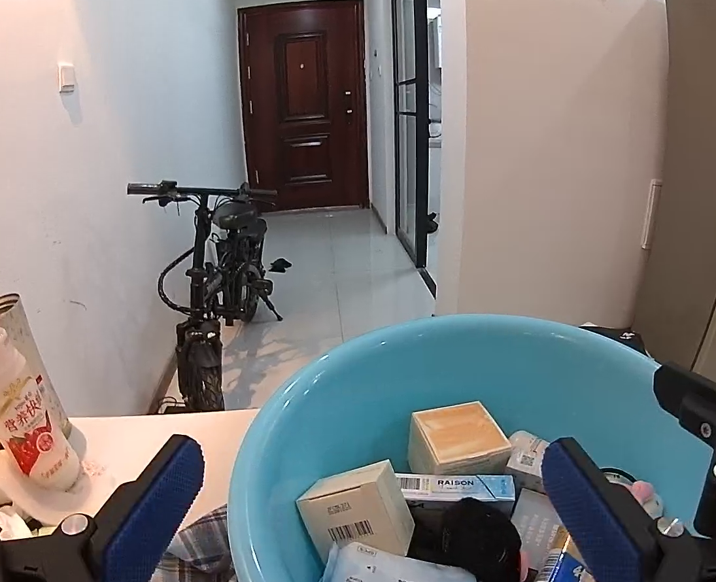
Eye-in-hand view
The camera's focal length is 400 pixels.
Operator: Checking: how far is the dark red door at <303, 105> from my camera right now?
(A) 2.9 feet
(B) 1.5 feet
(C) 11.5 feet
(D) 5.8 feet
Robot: (C)
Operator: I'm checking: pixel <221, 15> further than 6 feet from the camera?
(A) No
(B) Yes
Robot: (B)
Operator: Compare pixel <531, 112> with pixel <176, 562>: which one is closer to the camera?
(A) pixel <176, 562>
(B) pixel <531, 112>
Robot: (A)
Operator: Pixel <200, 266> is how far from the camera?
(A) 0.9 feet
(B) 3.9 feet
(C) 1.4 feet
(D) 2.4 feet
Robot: (B)
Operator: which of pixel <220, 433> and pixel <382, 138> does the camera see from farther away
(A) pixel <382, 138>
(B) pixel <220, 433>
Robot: (A)
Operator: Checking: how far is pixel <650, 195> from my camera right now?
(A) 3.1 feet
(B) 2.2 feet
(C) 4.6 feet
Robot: (C)
